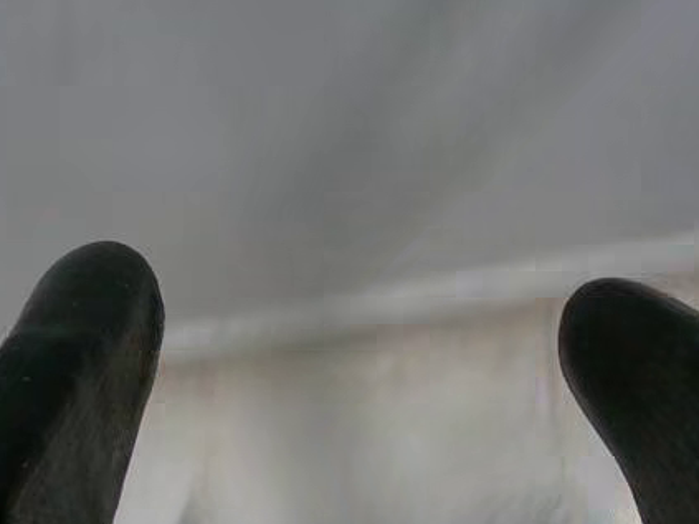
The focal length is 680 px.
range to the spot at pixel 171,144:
41.0 centimetres.
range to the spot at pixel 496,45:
37.4 centimetres.
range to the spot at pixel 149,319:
9.5 centimetres.
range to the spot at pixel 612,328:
9.6 centimetres.
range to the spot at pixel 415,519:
66.1 centimetres.
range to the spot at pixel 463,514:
66.0 centimetres.
